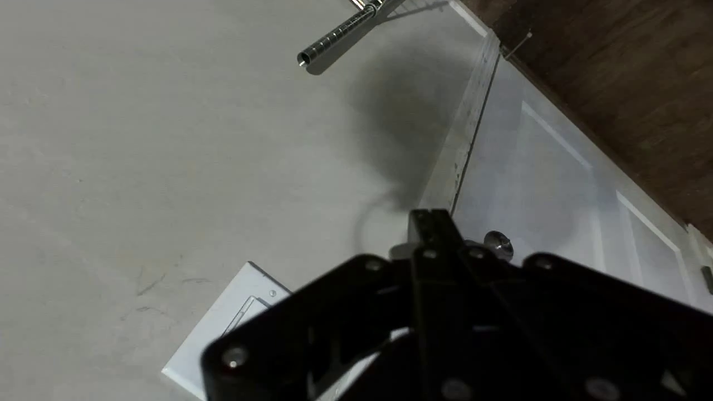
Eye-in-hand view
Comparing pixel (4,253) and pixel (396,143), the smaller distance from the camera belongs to pixel (4,253).
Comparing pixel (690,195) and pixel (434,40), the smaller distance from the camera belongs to pixel (434,40).
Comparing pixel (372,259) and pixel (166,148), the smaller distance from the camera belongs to pixel (372,259).
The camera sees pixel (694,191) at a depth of 155.1 centimeters.
